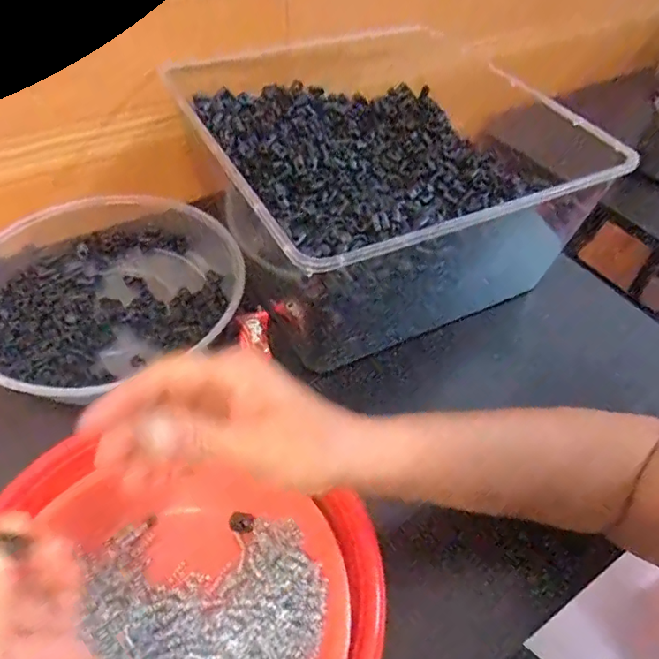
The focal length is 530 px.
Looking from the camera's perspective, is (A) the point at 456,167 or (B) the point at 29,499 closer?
(B) the point at 29,499

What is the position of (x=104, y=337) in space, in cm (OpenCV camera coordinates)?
(-18.9, 0.7, 44.5)

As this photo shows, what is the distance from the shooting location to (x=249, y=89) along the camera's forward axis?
0.53 metres

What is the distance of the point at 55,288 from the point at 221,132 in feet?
0.67

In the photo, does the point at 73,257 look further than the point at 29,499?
Yes

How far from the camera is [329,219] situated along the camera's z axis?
436 mm

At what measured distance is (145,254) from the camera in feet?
1.70

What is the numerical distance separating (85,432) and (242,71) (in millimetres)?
435

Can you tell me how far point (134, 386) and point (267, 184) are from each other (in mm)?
289

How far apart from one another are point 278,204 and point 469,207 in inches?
6.70

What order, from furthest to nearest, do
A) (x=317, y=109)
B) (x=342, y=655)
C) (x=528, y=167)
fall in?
(x=317, y=109) > (x=528, y=167) > (x=342, y=655)

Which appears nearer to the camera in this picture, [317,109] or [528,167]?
[528,167]

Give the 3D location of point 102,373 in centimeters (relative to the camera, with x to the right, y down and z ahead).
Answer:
(-17.9, 3.4, 41.9)

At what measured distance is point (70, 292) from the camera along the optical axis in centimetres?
47.4

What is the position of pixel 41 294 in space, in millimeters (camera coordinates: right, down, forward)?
(-254, -31, 467)

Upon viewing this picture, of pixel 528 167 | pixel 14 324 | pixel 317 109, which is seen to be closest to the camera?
pixel 14 324

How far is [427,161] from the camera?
541 millimetres

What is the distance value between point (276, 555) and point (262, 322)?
0.20m

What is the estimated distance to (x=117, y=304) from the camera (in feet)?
1.55

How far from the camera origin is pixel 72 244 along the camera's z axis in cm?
51.4

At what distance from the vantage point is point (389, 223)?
412 millimetres

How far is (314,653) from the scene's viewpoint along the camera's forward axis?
11.26 inches

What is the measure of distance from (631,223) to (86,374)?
0.58 meters
